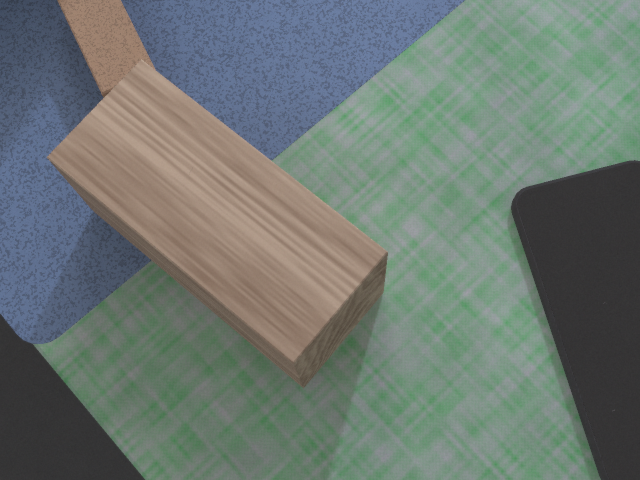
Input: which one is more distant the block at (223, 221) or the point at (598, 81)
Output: the point at (598, 81)
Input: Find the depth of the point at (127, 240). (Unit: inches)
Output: approximately 18.2 in
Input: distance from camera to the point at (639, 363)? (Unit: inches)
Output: approximately 16.8 in
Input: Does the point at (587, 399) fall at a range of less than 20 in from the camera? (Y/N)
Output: Y
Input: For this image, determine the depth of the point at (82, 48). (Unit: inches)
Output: approximately 18.2 in
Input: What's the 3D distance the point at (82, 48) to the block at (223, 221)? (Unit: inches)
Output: approximately 5.5 in
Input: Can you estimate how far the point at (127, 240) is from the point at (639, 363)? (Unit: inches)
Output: approximately 9.9 in
